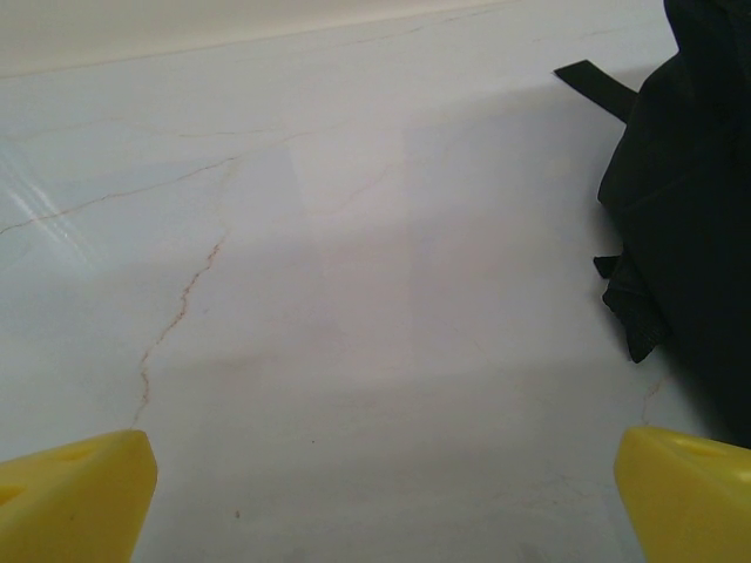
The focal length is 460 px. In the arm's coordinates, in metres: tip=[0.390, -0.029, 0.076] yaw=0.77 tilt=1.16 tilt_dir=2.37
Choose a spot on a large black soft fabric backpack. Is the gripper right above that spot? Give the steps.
Large black soft fabric backpack: pixel (676, 182)
Spot straight below the gripper: (398, 526)
Offset right in the image ≈ 0.097 m
Offset up in the image ≈ 0.087 m
Image right, in the arm's axes = (cos(yaw), sin(yaw)) = (cos(0.77), sin(0.77)) = (0.718, 0.696)
Image up, in the arm's axes = (-sin(yaw), cos(yaw)) = (-0.696, 0.718)
Move = offset right × image right + offset up × image up = 0.097 × (0.718, 0.696) + 0.087 × (-0.696, 0.718) = (0.009, 0.130) m
New position = tip + move = (0.390, -0.029) + (0.009, 0.130) = (0.399, 0.101) m
Length of the move = √(0.009² + 0.130²) = 0.130 m
Lined up (within 0.02 m)? 0.130 ≥ 0.02, so no
